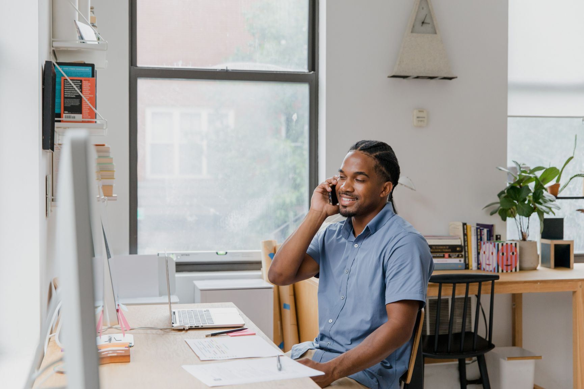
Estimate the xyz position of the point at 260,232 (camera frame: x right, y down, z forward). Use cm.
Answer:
(-21, 26, 367)

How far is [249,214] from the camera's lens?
365cm

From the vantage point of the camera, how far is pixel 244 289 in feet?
10.3

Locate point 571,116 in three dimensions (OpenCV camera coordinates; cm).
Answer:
(204, -57, 398)

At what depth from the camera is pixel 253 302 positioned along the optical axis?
3154 mm

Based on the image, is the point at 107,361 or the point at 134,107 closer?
the point at 107,361

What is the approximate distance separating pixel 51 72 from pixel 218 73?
171 cm

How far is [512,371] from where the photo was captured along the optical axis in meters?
3.12

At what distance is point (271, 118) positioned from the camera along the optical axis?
3.69 m

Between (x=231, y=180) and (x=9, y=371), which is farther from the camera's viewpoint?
(x=231, y=180)

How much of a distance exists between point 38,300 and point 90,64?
0.97 metres

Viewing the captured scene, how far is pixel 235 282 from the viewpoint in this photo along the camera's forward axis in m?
3.27

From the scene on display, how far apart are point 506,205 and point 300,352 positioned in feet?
7.07

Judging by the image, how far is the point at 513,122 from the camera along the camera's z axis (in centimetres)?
392

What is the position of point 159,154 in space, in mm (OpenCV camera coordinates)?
(-864, -260, 3551)

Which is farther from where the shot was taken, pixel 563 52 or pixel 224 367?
pixel 563 52

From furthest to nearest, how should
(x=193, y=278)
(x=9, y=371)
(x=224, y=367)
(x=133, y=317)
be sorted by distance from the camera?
(x=193, y=278)
(x=133, y=317)
(x=9, y=371)
(x=224, y=367)

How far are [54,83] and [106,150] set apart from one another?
0.71 m

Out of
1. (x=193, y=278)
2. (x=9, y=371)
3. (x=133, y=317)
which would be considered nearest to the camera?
(x=9, y=371)

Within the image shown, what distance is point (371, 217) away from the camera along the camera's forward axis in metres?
1.87

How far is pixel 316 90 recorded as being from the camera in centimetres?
371

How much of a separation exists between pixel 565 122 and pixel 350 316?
3.01 m

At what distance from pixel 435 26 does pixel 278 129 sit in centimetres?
123
